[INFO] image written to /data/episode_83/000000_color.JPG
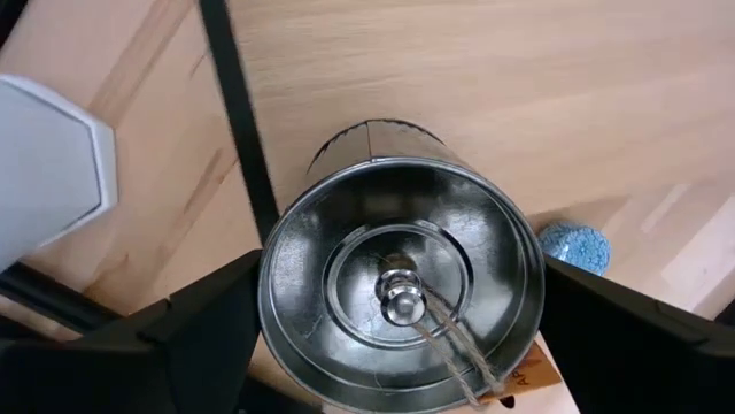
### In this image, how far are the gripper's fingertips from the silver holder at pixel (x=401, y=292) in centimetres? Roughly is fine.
2

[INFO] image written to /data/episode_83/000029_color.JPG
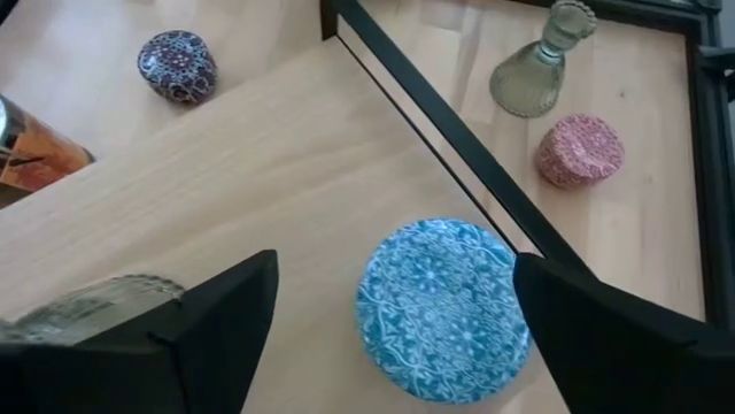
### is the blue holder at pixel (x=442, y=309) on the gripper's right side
yes

